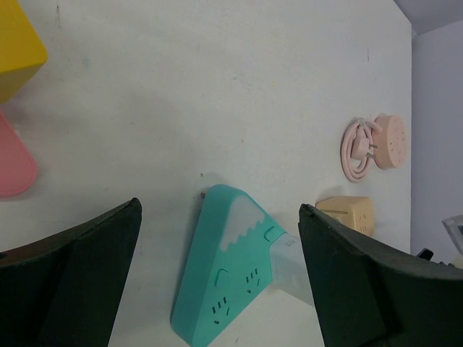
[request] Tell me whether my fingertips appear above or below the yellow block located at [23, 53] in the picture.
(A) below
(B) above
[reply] (A)
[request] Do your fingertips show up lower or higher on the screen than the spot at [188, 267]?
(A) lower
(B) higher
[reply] (B)
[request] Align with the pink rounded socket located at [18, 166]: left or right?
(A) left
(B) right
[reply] (A)
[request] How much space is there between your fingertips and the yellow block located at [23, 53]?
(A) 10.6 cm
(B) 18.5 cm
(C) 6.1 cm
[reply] (A)
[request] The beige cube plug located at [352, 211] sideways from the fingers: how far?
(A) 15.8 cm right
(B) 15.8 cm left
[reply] (A)
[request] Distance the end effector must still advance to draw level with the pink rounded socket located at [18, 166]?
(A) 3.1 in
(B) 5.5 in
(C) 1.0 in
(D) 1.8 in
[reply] (C)
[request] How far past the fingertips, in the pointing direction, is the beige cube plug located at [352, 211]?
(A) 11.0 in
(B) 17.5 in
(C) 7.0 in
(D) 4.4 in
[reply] (D)
